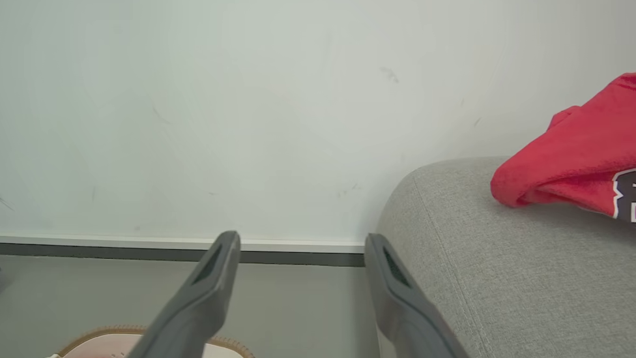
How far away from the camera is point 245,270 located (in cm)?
75.9

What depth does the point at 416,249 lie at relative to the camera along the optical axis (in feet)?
1.179

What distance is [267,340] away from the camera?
0.585m

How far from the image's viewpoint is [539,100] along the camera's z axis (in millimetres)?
579

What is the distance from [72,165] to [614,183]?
0.899 metres

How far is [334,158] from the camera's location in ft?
2.121

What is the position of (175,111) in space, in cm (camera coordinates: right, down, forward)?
(-27.2, -12.9, 61.8)

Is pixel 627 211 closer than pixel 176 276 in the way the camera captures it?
Yes

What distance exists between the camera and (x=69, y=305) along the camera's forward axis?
0.661 meters

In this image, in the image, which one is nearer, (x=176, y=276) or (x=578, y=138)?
(x=578, y=138)

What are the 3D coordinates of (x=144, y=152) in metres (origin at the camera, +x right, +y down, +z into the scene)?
(-0.362, -0.056, 0.660)

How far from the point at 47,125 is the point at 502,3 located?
0.865 metres

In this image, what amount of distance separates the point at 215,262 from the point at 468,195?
0.356 meters

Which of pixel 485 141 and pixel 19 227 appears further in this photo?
pixel 19 227

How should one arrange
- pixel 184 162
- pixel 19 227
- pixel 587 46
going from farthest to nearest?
pixel 19 227 → pixel 184 162 → pixel 587 46

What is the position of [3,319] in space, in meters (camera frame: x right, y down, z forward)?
(-0.705, 0.309, 0.623)

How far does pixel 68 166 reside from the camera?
684 mm

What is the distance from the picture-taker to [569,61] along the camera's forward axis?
54.7cm

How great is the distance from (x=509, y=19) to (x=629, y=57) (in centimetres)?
21.8

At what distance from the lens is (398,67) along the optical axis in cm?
56.7

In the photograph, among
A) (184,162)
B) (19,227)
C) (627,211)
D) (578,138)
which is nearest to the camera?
(627,211)

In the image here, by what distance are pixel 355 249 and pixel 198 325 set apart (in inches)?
26.91

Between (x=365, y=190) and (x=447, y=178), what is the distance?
0.260 m
